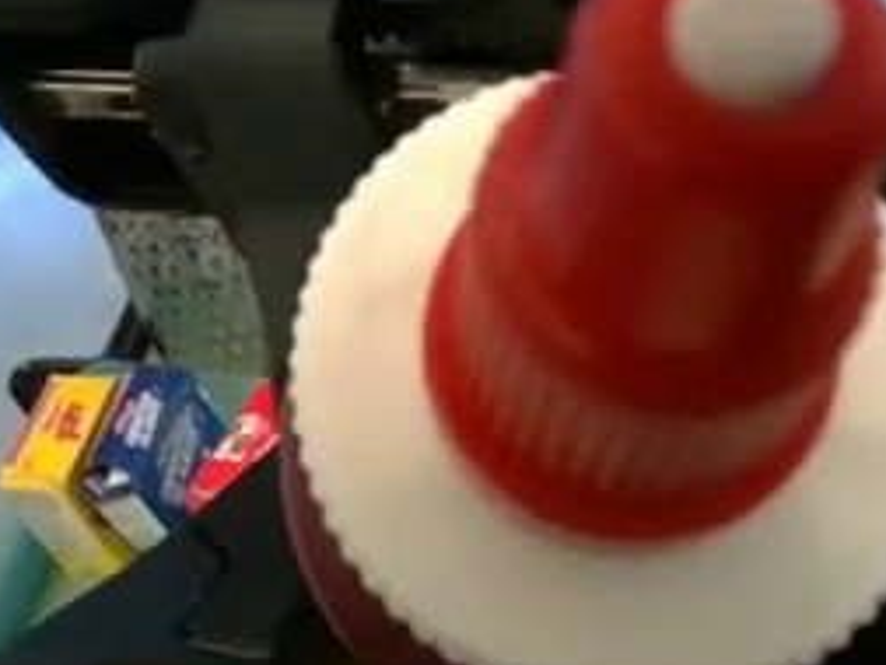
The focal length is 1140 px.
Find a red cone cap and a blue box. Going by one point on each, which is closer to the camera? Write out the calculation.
Red cone cap: pixel (684, 103), depth ~ 3.7 cm
Blue box: pixel (166, 421), depth ~ 57.8 cm
Depths: 3.7 < 57.8
Answer: red cone cap
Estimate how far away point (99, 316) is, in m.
2.07
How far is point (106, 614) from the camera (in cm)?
6.3
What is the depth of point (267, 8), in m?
0.15
